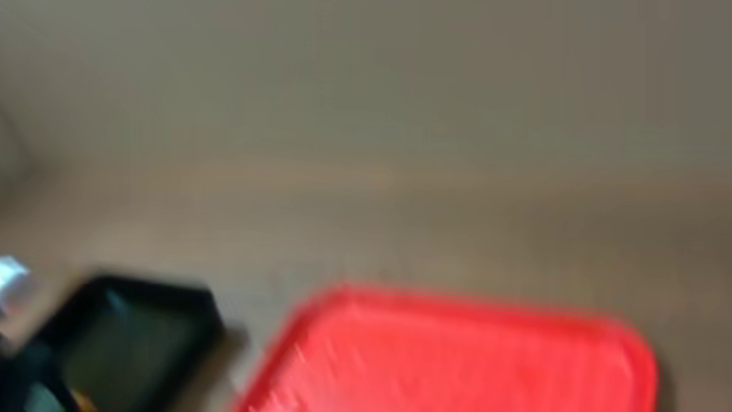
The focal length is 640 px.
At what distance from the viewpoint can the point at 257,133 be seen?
0.808m

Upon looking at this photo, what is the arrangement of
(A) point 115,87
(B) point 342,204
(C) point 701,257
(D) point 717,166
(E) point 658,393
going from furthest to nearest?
(A) point 115,87
(B) point 342,204
(D) point 717,166
(C) point 701,257
(E) point 658,393

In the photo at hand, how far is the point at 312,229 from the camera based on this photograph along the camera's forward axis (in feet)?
2.263

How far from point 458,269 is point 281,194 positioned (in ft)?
0.869

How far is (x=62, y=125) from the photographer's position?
95.7 cm

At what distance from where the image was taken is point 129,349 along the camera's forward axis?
607mm

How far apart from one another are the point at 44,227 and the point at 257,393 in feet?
1.609

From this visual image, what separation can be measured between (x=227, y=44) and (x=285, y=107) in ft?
0.313

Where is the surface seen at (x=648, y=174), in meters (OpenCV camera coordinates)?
(0.273, -0.030, 0.620)

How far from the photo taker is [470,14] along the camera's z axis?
0.592 m

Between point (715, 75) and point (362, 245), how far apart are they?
0.350 meters

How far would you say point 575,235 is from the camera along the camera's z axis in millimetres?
579

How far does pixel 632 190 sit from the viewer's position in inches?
23.94

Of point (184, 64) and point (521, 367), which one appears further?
point (184, 64)

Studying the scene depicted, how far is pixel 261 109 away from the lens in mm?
780

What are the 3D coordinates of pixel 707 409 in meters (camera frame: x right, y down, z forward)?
(0.227, 0.135, 0.419)

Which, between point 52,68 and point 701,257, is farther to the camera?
point 52,68

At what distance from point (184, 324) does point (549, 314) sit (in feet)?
1.119

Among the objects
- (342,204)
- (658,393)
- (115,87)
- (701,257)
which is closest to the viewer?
(658,393)

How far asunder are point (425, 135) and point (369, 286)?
197mm

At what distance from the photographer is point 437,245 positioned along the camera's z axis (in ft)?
2.026

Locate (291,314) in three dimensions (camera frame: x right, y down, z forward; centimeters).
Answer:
(-7.0, 10.1, 59.4)

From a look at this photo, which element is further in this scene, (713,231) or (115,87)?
(115,87)
